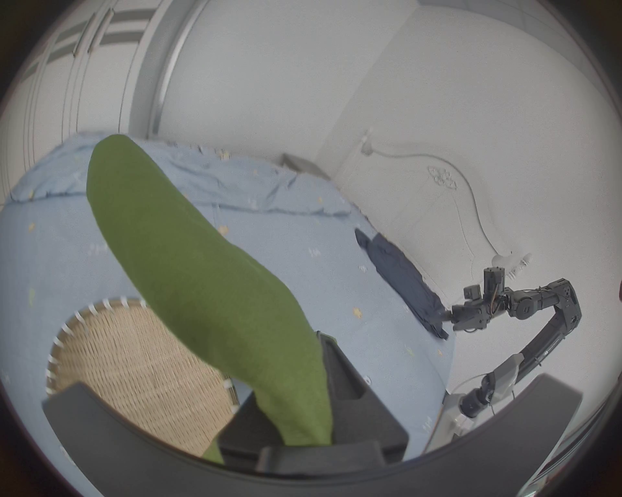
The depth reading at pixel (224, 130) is 110.9 centimeters.
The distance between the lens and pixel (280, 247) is 51.0 centimeters.
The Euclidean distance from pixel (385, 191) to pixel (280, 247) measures 98.2 centimeters.
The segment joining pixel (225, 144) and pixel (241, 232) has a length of 123.0 centimeters.
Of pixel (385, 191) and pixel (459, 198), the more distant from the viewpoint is pixel (385, 191).
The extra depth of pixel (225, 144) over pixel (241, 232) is 72.5 centimeters.
